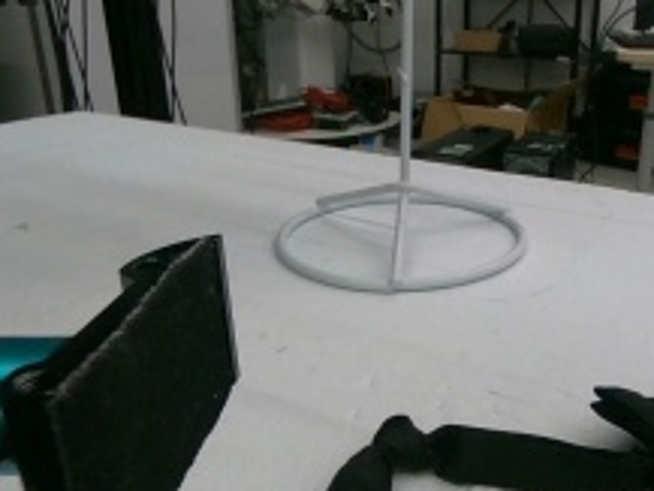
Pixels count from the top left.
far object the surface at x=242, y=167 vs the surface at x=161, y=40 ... the surface at x=161, y=40
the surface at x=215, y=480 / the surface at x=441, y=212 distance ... 9.7 inches
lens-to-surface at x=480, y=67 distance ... 129.1 inches
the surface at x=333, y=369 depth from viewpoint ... 9.7 inches
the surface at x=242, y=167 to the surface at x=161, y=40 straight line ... 45.6 inches
